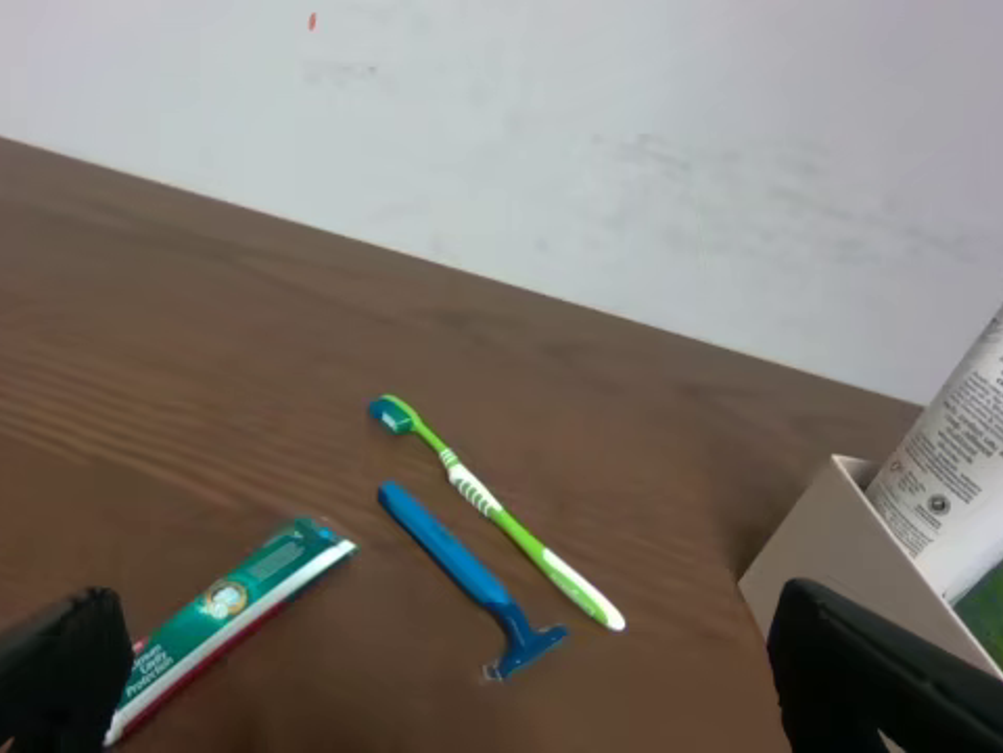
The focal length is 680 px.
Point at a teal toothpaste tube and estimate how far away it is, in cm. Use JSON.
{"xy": [306, 551], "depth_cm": 29.5}
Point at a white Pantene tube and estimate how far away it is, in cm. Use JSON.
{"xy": [997, 448], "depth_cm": 25.0}
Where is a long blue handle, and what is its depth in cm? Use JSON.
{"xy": [408, 511], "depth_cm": 33.2}
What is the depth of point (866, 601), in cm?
27.6
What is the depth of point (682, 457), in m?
0.451
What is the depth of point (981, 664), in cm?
21.8
